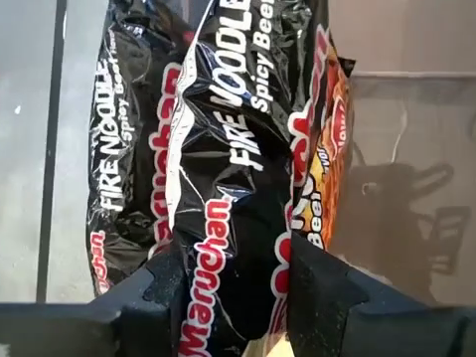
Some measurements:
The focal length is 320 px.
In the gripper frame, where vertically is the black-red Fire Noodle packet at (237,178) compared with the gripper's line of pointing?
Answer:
2.9 centimetres up.
